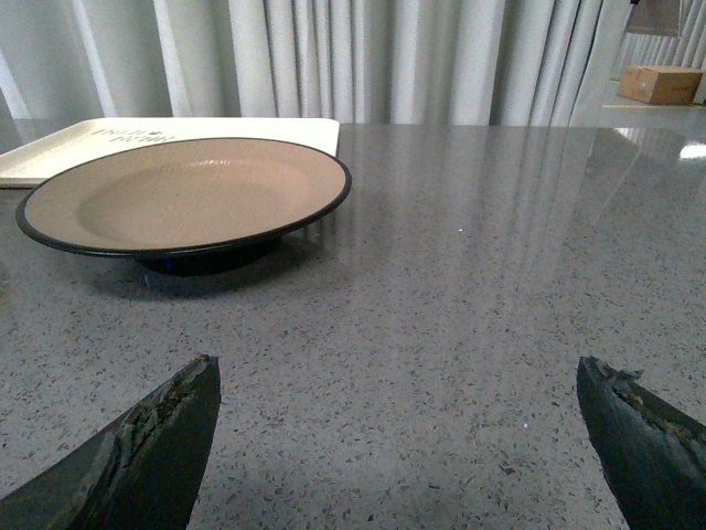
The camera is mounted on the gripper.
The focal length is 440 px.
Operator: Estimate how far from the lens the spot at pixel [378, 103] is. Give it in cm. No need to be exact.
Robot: Approximately 70 cm.
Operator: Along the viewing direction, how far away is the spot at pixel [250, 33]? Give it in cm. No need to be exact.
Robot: Approximately 65 cm.
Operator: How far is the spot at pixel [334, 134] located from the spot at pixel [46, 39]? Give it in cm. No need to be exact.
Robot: Approximately 50 cm.
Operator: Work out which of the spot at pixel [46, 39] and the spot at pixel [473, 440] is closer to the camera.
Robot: The spot at pixel [473, 440].
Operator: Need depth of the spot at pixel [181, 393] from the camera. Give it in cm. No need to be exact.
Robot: Approximately 8 cm.
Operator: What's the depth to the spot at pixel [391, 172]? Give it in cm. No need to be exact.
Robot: Approximately 49 cm.
